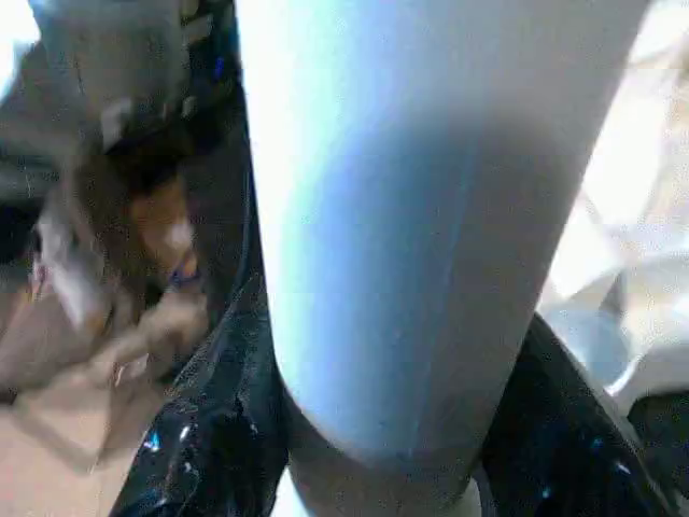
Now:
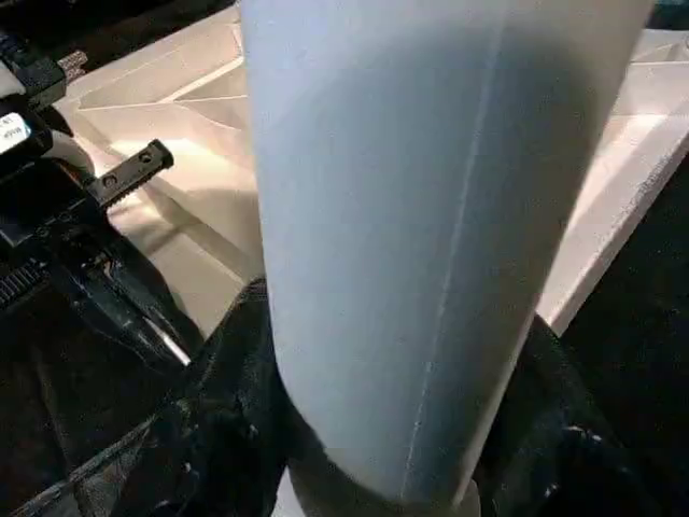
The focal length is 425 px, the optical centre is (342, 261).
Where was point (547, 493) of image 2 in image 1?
on the gripper
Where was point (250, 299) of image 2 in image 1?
on the gripper
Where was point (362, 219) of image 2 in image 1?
out of view
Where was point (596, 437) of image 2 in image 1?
on the gripper
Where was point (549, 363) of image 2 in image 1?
on the gripper
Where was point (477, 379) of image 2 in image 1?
on the gripper
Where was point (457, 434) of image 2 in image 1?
on the gripper
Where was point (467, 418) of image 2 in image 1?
on the gripper
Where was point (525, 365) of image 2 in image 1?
on the gripper
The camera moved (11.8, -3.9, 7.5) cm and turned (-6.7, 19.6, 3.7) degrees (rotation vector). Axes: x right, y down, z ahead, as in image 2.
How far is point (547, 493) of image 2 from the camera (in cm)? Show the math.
Same point in image 1: it moves with the camera, so can't triangulate
Estimated depth ~ 6.1 cm
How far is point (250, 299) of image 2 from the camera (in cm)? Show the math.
Same point in image 1: it moves with the camera, so can't triangulate
Estimated depth ~ 7.9 cm
